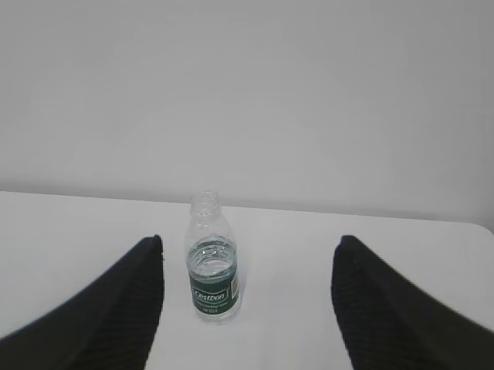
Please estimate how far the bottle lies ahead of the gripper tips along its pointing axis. around 24.8 centimetres
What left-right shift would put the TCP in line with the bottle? 3.4 centimetres to the left
